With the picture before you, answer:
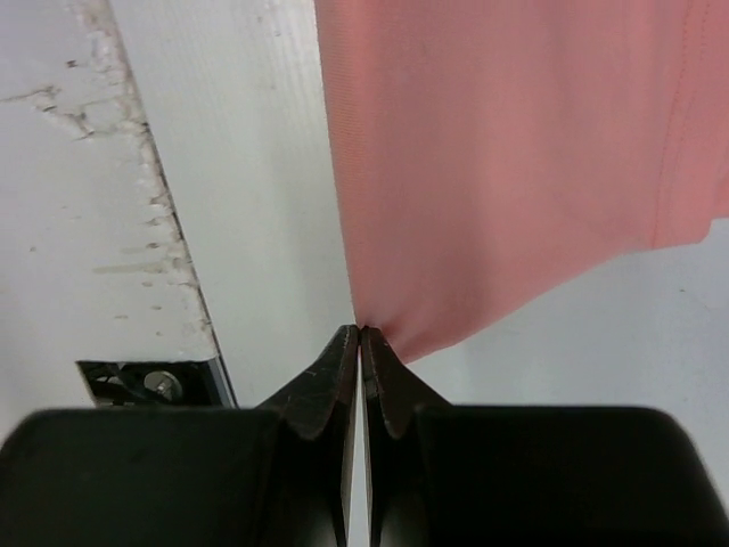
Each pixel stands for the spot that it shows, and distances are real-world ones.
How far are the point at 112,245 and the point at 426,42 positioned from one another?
0.231 m

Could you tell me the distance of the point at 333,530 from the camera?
0.070 m

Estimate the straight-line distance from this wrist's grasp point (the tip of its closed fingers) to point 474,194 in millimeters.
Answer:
108

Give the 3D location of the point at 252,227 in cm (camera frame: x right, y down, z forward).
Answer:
(-6.5, -2.7, 27.1)

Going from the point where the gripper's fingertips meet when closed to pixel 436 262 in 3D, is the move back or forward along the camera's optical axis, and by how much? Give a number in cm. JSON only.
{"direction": "forward", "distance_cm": 7.6}

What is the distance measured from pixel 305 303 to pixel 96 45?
0.186 meters

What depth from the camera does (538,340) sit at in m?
0.268

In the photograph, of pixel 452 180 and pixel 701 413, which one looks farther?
pixel 701 413

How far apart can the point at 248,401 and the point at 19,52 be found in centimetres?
25.8

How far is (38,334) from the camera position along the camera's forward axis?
341 mm

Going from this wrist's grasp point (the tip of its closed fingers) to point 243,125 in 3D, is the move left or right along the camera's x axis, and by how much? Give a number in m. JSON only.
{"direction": "left", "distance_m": 0.065}

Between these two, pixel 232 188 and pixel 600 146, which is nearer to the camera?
pixel 600 146

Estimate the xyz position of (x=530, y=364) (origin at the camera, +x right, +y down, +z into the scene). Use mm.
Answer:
(105, 57, 275)

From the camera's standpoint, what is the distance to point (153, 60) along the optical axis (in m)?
0.240

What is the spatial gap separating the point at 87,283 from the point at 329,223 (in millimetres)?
183

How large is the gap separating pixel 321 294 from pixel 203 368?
0.356 feet

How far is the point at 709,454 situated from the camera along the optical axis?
0.914 feet

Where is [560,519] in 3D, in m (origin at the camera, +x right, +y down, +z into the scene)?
(0.013, 0.016, 0.028)

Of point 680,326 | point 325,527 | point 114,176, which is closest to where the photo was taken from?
point 325,527

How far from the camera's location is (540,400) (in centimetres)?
28.5

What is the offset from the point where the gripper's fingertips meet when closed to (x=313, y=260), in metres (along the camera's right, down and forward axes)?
(-0.028, -0.028, 0.123)

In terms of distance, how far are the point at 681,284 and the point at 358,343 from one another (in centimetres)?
20.8

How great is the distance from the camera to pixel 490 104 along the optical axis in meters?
0.207

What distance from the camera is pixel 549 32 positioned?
0.637 ft

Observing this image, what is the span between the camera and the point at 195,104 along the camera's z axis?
0.246m

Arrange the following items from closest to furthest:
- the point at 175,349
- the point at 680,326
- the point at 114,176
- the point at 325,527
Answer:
the point at 325,527 → the point at 680,326 → the point at 114,176 → the point at 175,349
